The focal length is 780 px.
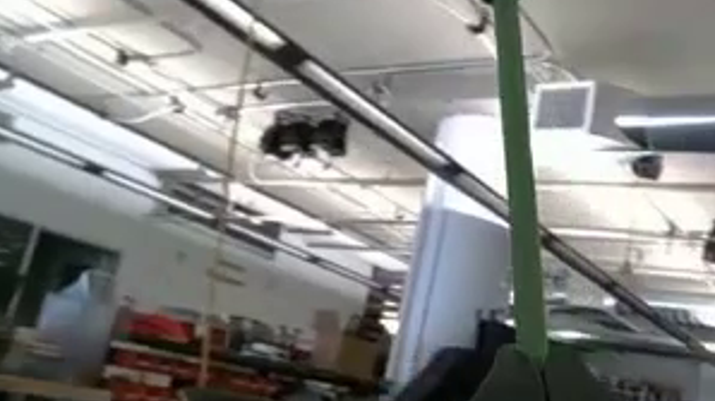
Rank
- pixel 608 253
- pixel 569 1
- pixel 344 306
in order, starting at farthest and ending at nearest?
pixel 344 306
pixel 608 253
pixel 569 1

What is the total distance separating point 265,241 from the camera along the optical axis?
5340 millimetres

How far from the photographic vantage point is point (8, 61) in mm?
5206

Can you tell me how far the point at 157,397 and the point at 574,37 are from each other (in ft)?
7.75

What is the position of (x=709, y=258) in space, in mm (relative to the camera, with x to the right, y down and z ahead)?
(2119, 340, 4424)

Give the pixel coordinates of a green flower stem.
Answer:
(512, 162)

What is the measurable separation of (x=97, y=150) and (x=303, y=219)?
1455 mm

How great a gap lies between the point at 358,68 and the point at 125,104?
1.85 meters

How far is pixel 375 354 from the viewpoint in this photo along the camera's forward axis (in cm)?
399.9

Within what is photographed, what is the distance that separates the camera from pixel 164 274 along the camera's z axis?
5.53 metres

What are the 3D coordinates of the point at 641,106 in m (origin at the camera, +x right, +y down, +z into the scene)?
(1.312, -0.435, 3.472)

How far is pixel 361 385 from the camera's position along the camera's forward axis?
152.46 inches

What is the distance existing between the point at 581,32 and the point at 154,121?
3.06 meters

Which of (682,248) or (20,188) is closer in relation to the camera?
(682,248)

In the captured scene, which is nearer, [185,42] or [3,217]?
[185,42]

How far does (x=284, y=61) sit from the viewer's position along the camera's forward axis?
2.96 metres

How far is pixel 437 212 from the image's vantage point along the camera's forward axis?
13.192 ft

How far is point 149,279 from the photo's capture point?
216.18 inches
